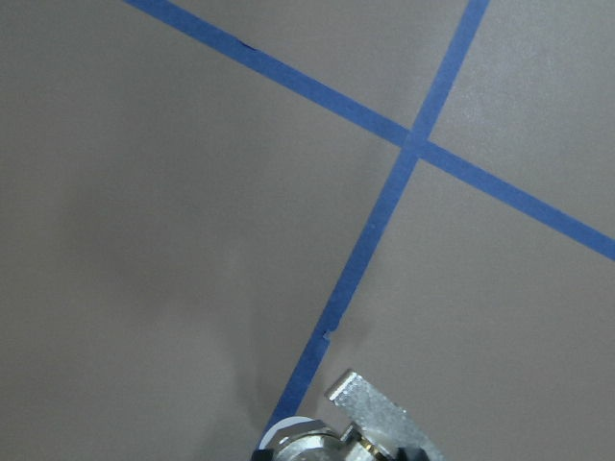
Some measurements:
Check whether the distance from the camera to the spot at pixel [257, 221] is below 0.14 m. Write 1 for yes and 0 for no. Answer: 0
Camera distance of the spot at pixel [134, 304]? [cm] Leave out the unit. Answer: 20.5
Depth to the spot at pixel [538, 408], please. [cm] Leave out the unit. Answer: 22.7
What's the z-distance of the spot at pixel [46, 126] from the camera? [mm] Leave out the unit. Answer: 202
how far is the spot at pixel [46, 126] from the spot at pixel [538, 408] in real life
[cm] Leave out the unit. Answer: 27.5
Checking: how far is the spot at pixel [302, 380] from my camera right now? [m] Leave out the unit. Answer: 0.214
